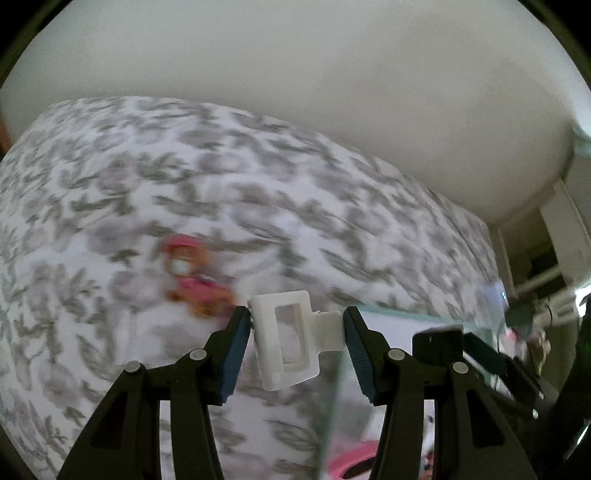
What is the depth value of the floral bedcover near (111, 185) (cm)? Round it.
21 centimetres.
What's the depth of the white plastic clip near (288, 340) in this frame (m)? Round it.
0.21 metres.
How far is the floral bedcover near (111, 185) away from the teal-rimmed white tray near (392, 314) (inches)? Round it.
15 inches.
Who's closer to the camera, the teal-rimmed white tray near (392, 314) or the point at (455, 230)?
The teal-rimmed white tray near (392, 314).
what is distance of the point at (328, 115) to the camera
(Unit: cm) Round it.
35 centimetres.
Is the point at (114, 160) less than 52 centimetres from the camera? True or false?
True.
